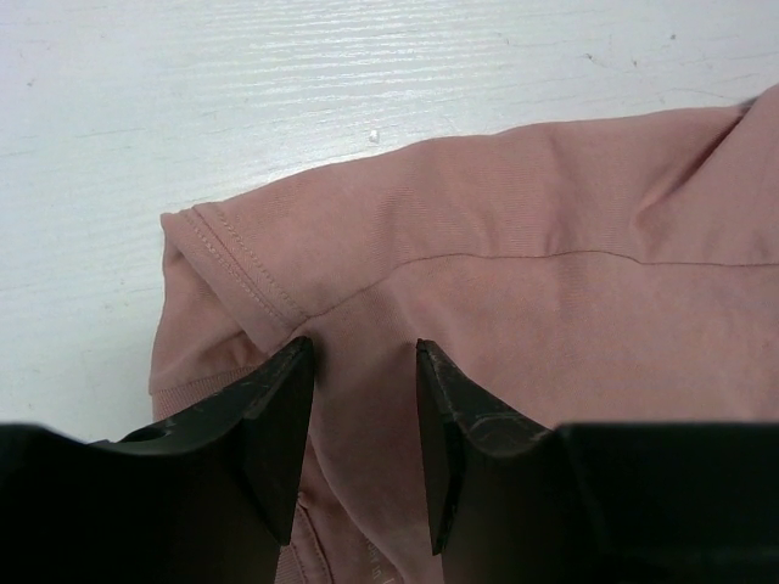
1. Looking at the gripper, is the pink cloth located at <588, 262> off to its left or its right?
A. right
B. left
A. right
2. In gripper-forward terms, how far away is the pink cloth located at <588, 262> from the tips?
A. 99 millimetres
B. 58 millimetres
C. 34 millimetres
D. 20 millimetres
C. 34 millimetres
